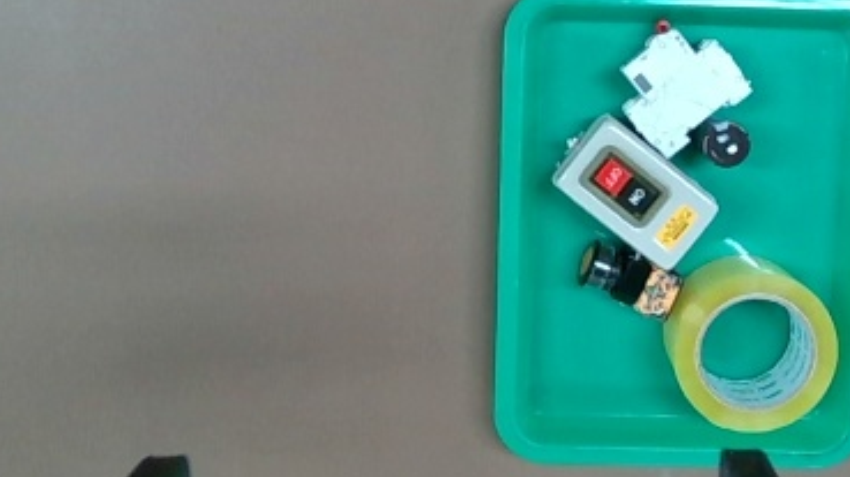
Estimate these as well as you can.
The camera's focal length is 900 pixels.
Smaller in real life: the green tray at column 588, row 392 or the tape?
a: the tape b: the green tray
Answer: a
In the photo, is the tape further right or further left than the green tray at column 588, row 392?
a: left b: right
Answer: b
